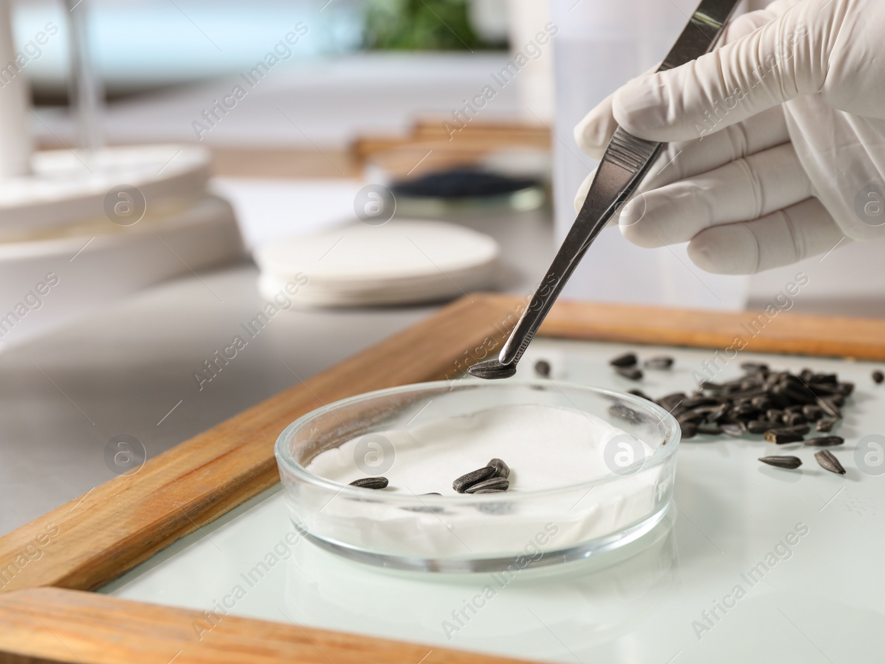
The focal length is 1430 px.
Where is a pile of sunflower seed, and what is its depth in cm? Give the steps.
Location: (754, 407)
Opposite edges: (614, 369), (838, 419)
Apparent span = √((838 − 614)² + (419 − 369)²) = 230 px
True span ≈ 6.9 cm
Distance = focal length × true span / apparent span = 1430 × 6.9 / 230 = 42.9 cm
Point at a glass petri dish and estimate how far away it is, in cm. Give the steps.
Location: (479, 515)
Opposite edges: (287, 488), (671, 479)
Apparent span = √((671 − 287)² + (488 − 479)²) = 384 px
True span ≈ 9.3 cm
Distance = focal length × true span / apparent span = 1430 × 9.3 / 384 = 34.6 cm
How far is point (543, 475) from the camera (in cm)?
37.7
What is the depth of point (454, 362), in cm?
48.3
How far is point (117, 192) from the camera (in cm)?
61.8
